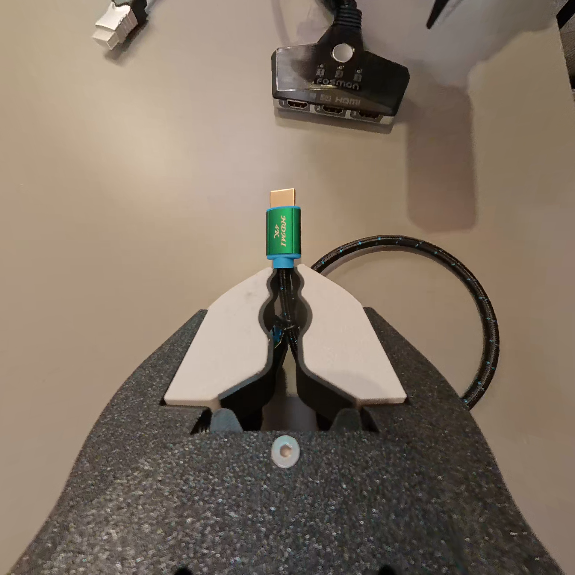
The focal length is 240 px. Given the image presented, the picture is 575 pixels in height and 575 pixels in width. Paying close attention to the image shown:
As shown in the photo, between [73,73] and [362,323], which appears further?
[73,73]

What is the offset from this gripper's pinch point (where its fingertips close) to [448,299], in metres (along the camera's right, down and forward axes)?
(0.106, 0.018, 0.013)

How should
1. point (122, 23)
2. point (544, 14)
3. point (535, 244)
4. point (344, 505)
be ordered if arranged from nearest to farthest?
point (344, 505), point (535, 244), point (122, 23), point (544, 14)

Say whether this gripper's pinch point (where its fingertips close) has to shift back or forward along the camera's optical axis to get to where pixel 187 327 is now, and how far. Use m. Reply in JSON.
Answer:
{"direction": "back", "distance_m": 0.057}

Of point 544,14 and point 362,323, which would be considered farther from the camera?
point 544,14

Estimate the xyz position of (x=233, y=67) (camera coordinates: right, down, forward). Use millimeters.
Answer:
(-44, -177, 194)

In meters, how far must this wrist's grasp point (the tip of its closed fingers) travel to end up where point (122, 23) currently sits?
0.236

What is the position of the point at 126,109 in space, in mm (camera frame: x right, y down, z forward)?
(-123, -135, 184)

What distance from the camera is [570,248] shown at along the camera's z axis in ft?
0.541

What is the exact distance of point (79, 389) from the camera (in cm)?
14.2

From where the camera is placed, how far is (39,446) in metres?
0.135

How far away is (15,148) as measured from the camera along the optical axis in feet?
0.574

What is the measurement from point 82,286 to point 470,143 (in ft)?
0.957

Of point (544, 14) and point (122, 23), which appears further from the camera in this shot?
point (544, 14)

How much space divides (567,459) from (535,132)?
0.224m

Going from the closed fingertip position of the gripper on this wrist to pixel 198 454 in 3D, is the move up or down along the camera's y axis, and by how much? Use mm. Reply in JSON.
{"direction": "down", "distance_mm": 44}

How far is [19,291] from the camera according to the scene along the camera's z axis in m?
0.154

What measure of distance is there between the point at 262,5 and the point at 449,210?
235 millimetres

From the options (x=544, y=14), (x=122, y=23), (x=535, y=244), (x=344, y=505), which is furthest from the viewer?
(x=544, y=14)

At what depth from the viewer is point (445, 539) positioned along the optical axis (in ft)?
0.128

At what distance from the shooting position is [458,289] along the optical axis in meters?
0.158

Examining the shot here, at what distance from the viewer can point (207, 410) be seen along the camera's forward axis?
0.062 m

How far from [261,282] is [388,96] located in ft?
0.544

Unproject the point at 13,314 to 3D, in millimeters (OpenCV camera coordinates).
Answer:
(-171, 17, 150)

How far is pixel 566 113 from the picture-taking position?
18.8 centimetres

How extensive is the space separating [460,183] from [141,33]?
281 millimetres

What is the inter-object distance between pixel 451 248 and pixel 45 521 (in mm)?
286
